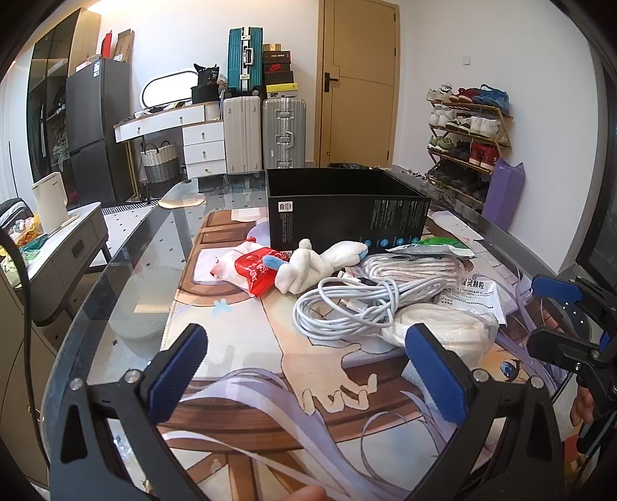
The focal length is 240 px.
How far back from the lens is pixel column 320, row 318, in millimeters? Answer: about 187 millimeters
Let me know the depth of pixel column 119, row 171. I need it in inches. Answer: about 60.8 inches
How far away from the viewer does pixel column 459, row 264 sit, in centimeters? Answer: about 20.0 centimeters
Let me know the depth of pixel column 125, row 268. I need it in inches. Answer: about 9.2 inches
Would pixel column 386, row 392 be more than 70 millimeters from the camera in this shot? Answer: yes
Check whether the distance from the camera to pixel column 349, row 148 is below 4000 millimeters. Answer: yes
